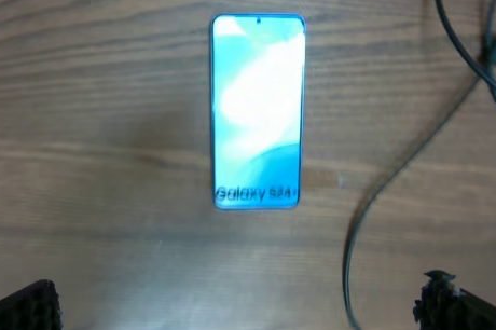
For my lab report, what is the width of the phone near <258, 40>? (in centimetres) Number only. 7.5
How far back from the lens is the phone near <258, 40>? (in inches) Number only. 10.9
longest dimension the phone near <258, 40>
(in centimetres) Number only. 15.7
